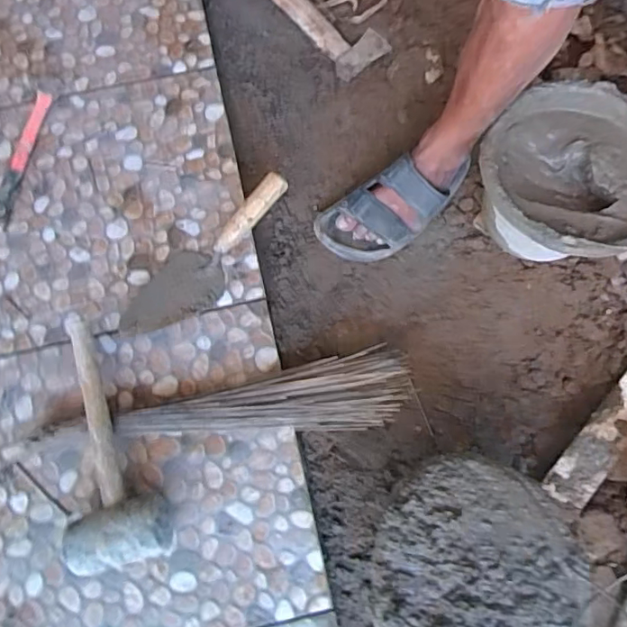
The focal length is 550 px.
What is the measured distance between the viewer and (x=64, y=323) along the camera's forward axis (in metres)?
0.76

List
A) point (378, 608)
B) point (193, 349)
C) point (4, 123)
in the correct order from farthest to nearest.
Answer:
point (4, 123) > point (193, 349) > point (378, 608)

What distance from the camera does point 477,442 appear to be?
0.74m

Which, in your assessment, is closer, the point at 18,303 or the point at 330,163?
the point at 18,303

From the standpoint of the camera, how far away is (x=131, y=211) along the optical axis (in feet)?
2.63

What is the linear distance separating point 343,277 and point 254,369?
19.1 cm

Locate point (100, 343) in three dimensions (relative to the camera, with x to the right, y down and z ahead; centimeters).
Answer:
(-28.7, 4.1, 73.7)

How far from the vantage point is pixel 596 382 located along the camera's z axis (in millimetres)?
778

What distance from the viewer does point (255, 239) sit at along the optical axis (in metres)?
0.81

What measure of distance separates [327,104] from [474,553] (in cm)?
68.8

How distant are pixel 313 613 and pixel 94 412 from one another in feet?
1.19

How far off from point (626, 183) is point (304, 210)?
436mm

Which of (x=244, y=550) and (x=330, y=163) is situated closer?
(x=244, y=550)

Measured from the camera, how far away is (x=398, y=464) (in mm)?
737

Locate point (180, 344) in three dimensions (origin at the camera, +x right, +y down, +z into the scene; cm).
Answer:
(-18.3, 4.3, 75.1)

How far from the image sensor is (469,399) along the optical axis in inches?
30.06

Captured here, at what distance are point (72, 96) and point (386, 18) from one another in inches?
21.11

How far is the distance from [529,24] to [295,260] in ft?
1.38

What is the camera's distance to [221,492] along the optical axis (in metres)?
0.70

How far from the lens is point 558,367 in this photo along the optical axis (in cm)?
79.1

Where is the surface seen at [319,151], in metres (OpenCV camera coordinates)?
(0.009, -0.257, 0.867)

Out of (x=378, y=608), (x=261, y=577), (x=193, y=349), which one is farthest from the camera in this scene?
(x=193, y=349)

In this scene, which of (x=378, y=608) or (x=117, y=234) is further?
(x=117, y=234)
